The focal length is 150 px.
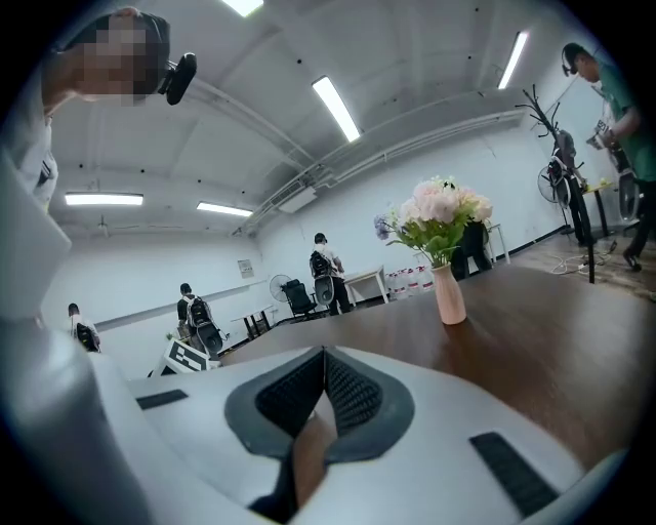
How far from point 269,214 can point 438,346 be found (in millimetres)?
4594

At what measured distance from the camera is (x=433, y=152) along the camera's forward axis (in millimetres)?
2379

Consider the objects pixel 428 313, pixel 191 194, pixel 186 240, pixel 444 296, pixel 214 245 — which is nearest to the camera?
pixel 444 296

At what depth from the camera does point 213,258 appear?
330.5 cm

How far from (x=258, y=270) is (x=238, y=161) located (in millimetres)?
2973

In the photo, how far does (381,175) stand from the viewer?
9.575 ft

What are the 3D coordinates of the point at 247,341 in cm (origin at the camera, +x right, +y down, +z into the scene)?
(-204.7, 185.3, 346.0)

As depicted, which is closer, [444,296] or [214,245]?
[444,296]

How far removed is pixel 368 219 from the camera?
125.37 inches

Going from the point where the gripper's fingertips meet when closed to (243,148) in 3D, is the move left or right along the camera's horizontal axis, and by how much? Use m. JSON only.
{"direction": "left", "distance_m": 1.415}

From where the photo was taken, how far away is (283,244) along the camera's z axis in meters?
4.198

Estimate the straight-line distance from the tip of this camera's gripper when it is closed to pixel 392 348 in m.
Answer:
0.272

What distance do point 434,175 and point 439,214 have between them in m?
3.470

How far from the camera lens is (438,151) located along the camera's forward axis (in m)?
2.328

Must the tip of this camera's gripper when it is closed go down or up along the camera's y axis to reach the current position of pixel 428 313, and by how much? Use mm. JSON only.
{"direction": "down", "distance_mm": 69}

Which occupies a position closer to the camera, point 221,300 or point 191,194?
point 191,194

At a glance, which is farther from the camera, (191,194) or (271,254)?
(271,254)

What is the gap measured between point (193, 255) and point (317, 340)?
389.3cm

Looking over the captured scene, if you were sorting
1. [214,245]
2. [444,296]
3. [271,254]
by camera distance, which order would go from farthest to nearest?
[271,254] > [214,245] > [444,296]

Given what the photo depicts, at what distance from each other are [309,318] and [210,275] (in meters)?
2.542

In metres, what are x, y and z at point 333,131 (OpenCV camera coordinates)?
(0.101, -2.660, 2.430)

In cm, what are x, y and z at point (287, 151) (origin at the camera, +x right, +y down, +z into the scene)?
(-78.9, -227.2, 252.3)

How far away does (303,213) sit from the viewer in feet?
12.557

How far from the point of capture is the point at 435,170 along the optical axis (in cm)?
243.8

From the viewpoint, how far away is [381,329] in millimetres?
411

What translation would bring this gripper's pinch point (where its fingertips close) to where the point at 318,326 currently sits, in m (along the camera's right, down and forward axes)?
(-0.038, 0.204, 0.559)

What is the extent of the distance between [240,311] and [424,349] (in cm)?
421.5
